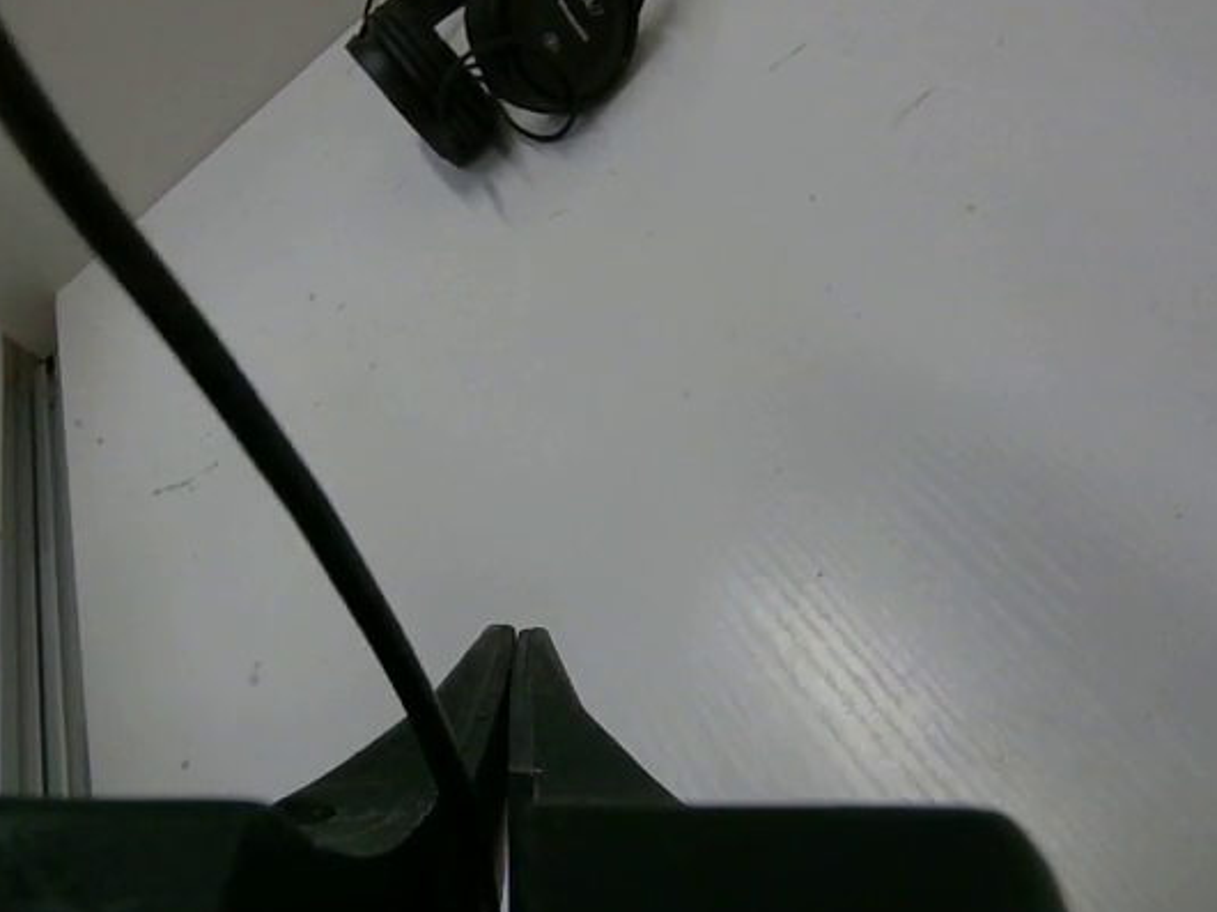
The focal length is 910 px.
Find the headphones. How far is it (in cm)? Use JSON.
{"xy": [547, 51], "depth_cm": 35.5}
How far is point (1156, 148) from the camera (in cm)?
24.3
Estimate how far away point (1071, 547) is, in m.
0.207
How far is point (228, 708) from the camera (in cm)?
32.1
